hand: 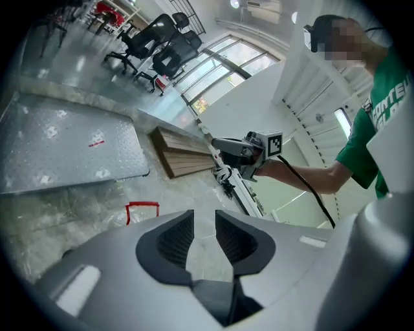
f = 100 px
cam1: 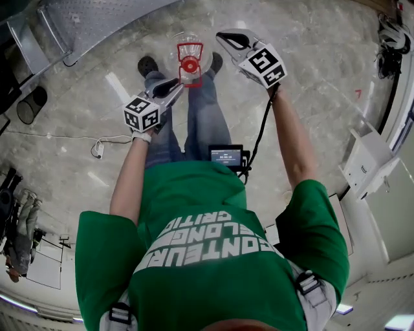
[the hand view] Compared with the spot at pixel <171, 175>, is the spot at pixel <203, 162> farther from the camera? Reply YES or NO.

YES

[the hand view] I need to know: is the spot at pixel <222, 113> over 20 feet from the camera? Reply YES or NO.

NO

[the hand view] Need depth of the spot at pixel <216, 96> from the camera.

10.9 feet

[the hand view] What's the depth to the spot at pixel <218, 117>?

9.9 feet

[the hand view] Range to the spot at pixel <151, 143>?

3.8 feet

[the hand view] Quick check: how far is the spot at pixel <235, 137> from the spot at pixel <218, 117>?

2.9 feet

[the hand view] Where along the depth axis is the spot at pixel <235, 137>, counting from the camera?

9.4 feet

